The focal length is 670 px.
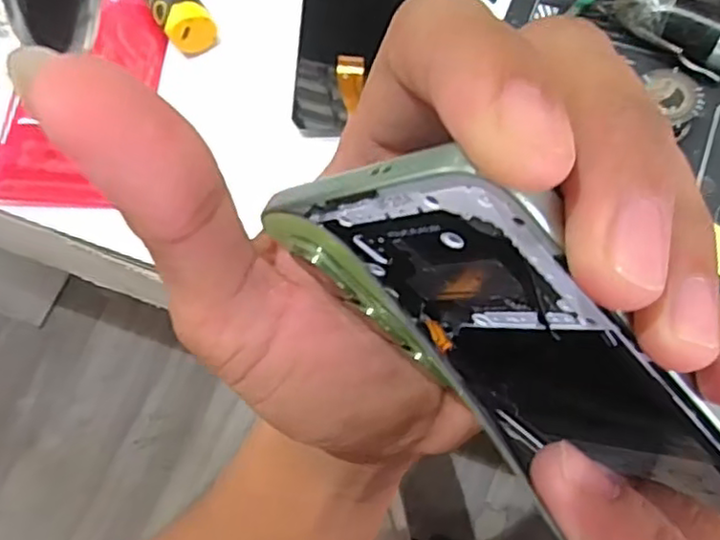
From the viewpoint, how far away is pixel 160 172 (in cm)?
12.7

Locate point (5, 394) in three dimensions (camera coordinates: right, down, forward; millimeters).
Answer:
(-613, 222, 1238)

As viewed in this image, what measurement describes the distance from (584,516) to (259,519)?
150 millimetres

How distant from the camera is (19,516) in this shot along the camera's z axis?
118.6 cm

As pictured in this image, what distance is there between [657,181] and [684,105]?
1.030 ft

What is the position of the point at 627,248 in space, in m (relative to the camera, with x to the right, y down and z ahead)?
(0.040, -0.003, 0.096)

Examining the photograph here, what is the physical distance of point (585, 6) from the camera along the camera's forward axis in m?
0.428

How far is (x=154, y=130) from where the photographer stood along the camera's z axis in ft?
0.416

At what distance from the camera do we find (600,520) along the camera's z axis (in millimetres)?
111

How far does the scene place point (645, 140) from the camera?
98mm

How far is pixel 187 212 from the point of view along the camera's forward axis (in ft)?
0.442

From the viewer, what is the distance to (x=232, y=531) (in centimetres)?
24.3

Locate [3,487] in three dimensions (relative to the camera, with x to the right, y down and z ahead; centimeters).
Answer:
(-59.7, 37.3, 118.7)

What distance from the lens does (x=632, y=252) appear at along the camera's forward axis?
0.096 m
